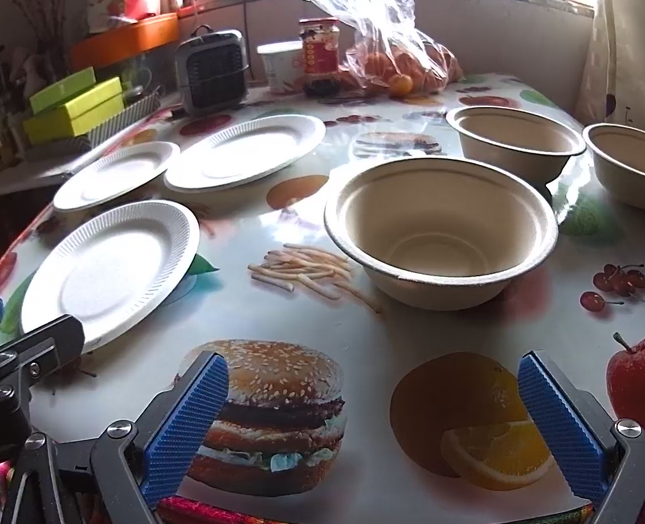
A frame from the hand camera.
the spot at (221, 130) or the spot at (316, 286) farther away ... The spot at (221, 130)
the spot at (126, 226) or the spot at (517, 429) farther away ... The spot at (126, 226)
the spot at (155, 109) or the spot at (317, 405) farther away ... The spot at (155, 109)
distance camera to the spot at (576, 234) ... 22 centimetres
